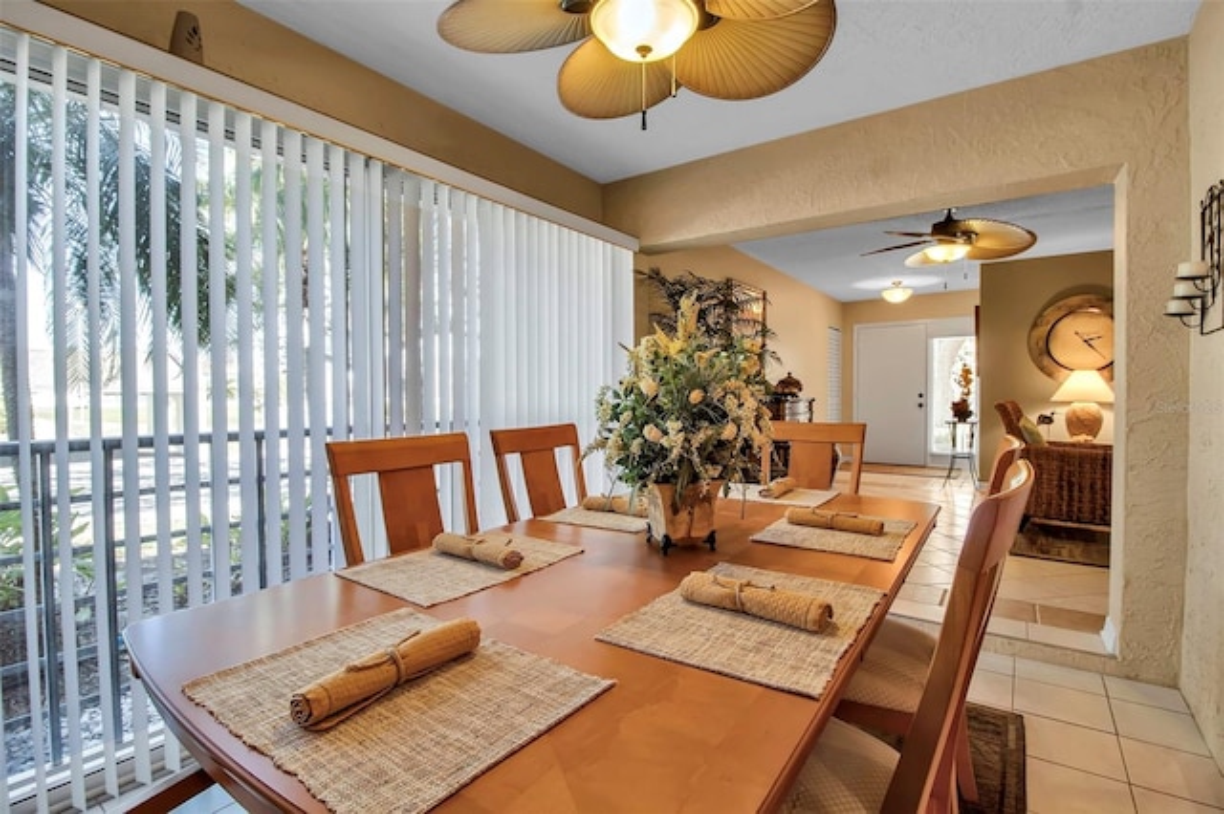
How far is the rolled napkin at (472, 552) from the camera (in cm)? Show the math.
Edges: (435, 536), (524, 558)
True span: about 23.0 cm
Apparent span = sqrt((524 - 435)^2 + (558 - 536)^2) = 92 px
Focal length: about 600 px
Distance from the camera = focal length * true span / apparent span = 600 * 23.0 / 92 = 150.0 cm
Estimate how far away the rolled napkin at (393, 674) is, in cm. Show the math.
Edges: (292, 719), (479, 626)
True span: about 29.6 cm
Apparent span = sqrt((479 - 292)^2 + (719 - 626)^2) = 209 px
Distance from the camera = focal length * true span / apparent span = 600 * 29.6 / 209 = 85.0 cm
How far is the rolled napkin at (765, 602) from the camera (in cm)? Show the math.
Edges: (681, 582), (833, 619)
True span: about 29.4 cm
Apparent span = sqrt((833 - 681)^2 + (619 - 582)^2) = 156 px
Distance from the camera = focal length * true span / apparent span = 600 * 29.4 / 156 = 113.1 cm
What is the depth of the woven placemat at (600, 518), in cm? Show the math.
Edges: (542, 516), (643, 531)
True span: about 33.5 cm
Apparent span = sqrt((643 - 542)^2 + (531 - 516)^2) = 102 px
Distance from the camera = focal length * true span / apparent span = 600 * 33.5 / 102 = 197.1 cm
